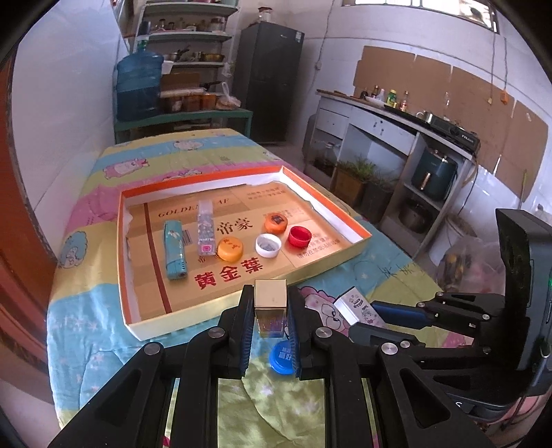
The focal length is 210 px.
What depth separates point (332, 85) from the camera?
5.719 feet

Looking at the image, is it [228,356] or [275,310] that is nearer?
[228,356]

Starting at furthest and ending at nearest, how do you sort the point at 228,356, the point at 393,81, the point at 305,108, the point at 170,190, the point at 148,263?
the point at 305,108 > the point at 393,81 > the point at 170,190 > the point at 148,263 > the point at 228,356

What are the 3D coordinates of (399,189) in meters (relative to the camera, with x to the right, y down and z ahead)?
(0.786, -0.288, 1.125)

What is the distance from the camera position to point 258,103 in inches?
76.09

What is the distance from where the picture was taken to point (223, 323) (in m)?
0.087

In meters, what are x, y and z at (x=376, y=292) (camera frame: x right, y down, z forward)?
(0.130, 0.069, 0.235)

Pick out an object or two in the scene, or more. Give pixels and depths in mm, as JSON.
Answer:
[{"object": "blue lighter", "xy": [175, 250], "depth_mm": 215}, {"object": "box", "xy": [348, 253], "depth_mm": 254}, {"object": "gold lighter", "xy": [271, 303], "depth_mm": 105}]

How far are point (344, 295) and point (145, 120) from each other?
1173 millimetres

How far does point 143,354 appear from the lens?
0.060 metres

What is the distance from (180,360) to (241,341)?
0.026m

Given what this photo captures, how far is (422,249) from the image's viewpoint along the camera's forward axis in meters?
1.066

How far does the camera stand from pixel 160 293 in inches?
7.35

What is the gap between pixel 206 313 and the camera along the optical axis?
0.166 metres

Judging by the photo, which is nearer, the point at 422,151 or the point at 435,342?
the point at 435,342

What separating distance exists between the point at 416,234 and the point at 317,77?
1.922m

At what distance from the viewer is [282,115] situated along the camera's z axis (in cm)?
216.8

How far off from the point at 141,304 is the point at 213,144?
0.514 meters
